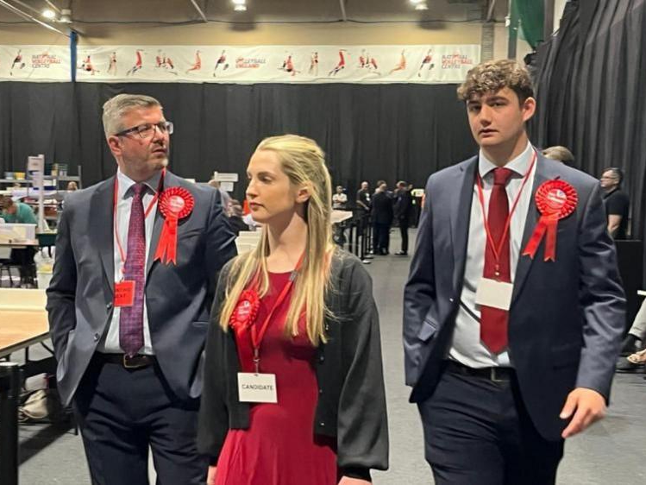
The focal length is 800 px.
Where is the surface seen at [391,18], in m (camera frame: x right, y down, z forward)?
(1.69, -5.55, 19.96)

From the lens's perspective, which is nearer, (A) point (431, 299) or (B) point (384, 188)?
(A) point (431, 299)

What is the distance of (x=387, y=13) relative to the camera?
1996cm

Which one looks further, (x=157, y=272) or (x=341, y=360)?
(x=157, y=272)

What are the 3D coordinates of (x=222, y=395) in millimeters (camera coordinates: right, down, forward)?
(-217, 332, 1735)

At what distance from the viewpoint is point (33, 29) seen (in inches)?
810

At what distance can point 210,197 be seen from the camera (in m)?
2.15

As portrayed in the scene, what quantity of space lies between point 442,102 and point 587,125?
951 centimetres

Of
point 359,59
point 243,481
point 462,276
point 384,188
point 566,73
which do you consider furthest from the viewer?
point 359,59

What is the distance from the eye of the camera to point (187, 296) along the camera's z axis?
80.8 inches

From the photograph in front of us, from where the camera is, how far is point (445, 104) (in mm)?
19842

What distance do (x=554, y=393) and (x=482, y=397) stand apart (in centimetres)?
16

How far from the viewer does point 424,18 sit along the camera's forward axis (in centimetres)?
1994

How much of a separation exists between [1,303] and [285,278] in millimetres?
3477

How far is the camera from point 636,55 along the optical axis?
804cm

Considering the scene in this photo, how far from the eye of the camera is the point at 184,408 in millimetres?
1993

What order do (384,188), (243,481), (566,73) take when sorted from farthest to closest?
(384,188), (566,73), (243,481)

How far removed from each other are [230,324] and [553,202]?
0.80 m

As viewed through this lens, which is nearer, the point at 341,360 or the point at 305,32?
the point at 341,360

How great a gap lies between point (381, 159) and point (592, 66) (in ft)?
34.6

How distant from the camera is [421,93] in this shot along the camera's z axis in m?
19.9

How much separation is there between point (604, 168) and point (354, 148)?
37.8ft

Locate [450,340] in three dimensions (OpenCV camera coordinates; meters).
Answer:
(0.31, 0.24, 1.95)
